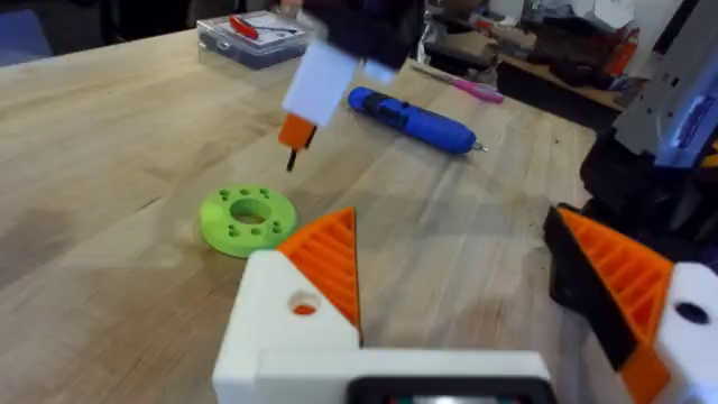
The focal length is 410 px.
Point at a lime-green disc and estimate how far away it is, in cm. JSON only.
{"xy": [248, 213], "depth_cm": 40.5}
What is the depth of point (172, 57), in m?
0.649
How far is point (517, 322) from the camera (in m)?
0.381
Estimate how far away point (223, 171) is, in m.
0.456
